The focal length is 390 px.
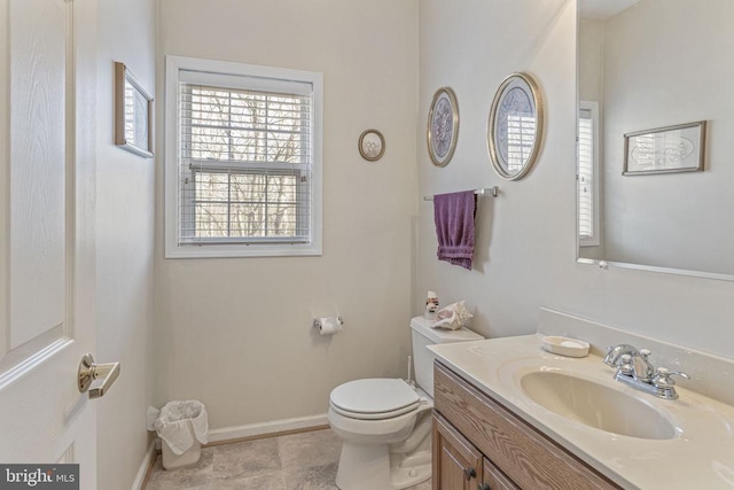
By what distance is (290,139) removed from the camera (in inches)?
96.9

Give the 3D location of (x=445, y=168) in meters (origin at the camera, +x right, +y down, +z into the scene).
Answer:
(0.46, -0.45, 2.27)

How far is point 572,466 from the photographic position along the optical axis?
2.61 ft

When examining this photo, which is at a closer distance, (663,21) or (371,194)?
(663,21)

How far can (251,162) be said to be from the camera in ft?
7.87

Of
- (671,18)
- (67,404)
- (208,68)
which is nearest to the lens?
(67,404)

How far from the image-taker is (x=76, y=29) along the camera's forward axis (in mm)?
748

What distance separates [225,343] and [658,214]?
218 cm

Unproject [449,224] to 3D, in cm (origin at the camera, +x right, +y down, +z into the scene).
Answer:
(45, -11, 211)

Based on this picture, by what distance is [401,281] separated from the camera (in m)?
2.66

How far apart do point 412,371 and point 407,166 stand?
4.48 ft

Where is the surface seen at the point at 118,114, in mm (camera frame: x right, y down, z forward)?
(-925, -487, 1445)

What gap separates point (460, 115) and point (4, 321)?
2055mm

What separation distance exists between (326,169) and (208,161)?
0.71 m

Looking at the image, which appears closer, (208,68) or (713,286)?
(713,286)

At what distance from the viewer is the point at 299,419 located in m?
2.45

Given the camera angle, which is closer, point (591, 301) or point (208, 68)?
point (591, 301)

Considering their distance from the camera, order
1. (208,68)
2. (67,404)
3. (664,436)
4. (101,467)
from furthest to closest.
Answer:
1. (208,68)
2. (101,467)
3. (664,436)
4. (67,404)

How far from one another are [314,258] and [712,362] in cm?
193

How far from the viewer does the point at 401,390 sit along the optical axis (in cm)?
197

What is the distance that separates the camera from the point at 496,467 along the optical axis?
3.41 ft

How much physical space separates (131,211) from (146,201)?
289 mm

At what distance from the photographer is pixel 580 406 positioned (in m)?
1.12
